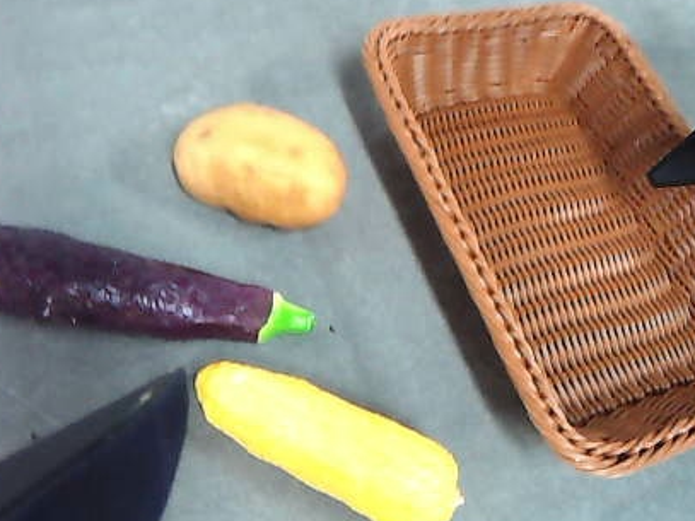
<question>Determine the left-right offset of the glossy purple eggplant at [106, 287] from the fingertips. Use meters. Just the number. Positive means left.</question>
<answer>+0.162</answer>
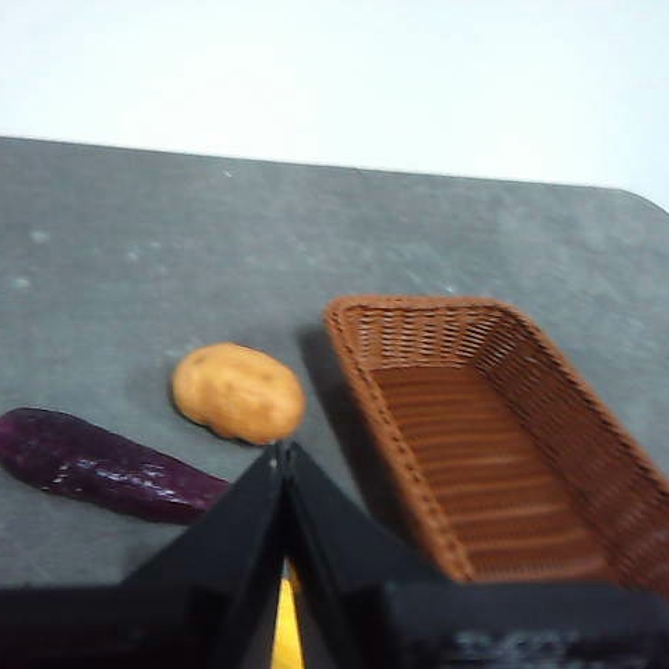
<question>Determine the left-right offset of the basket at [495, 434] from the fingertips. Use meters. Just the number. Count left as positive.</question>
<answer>-0.168</answer>
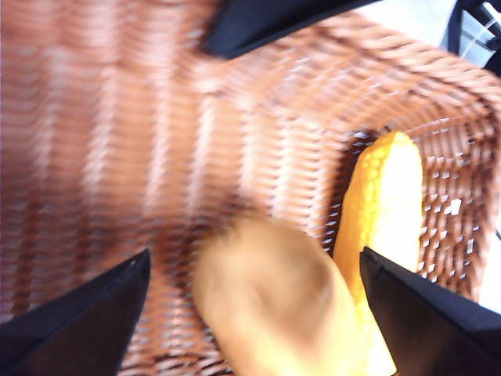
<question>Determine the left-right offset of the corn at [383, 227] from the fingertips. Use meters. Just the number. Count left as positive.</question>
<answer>-0.068</answer>
